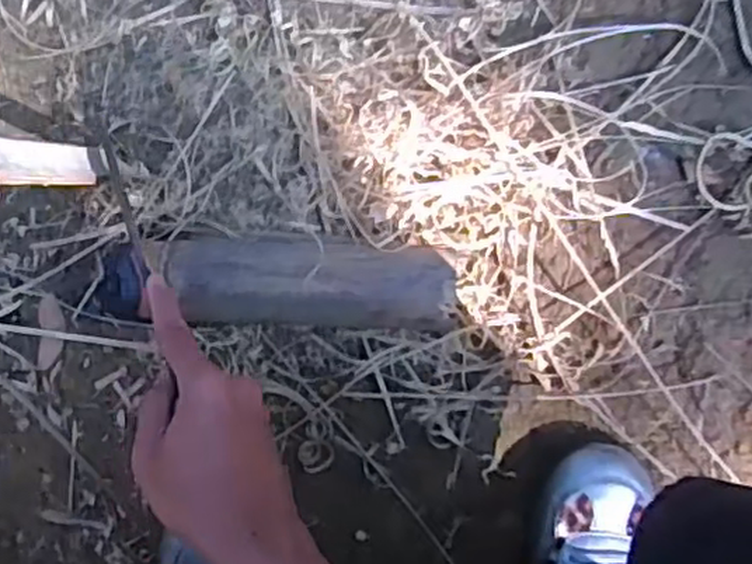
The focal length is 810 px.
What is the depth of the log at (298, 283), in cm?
57.8
